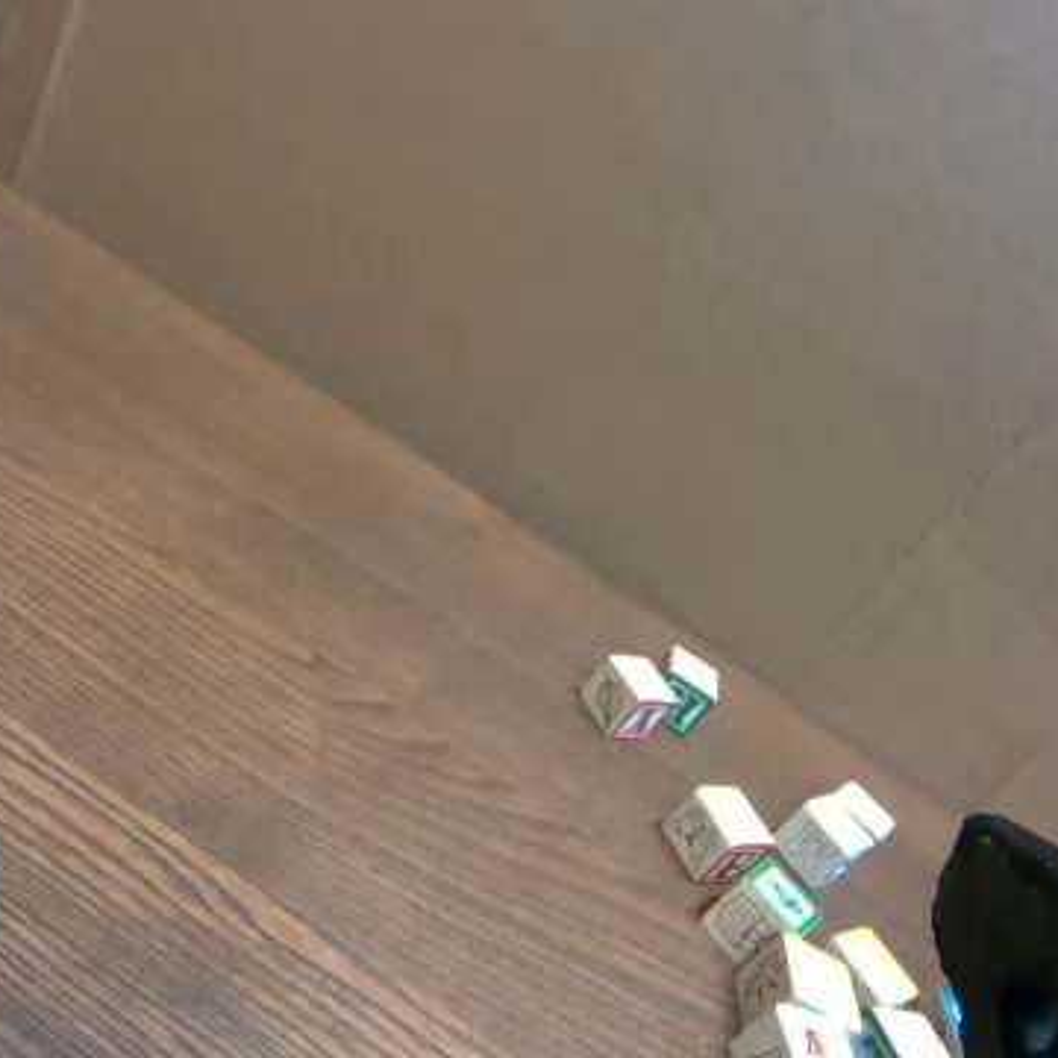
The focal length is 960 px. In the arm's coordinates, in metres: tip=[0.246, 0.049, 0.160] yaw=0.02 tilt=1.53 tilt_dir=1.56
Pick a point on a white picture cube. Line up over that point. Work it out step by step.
White picture cube: at (794, 974)
Spot straight below the gripper: below the picture
Offset right in the picture ≈ 0.234 m
Offset up in the picture ≈ 0.157 m
Picture right, in the arm's axes = (cos(yaw), sin(yaw)) = (cos(0.02), sin(0.02)) = (1.000, 0.020)
Picture up, in the arm's axes = (-sin(yaw), cos(yaw)) = (-0.020, 1.000)
Move = offset right × picture right + offset up × picture up = 0.234 × (1.000, 0.020) + 0.157 × (-0.020, 1.000) = (0.231, 0.162) m
New position = tip + move = (0.246, 0.049) + (0.231, 0.162) = (0.477, 0.211) m
Distance to move = √(0.231² + 0.162²) = 0.282 m
Lined up before moving (within 0.02 m)? 0.282 ≥ 0.02, so no
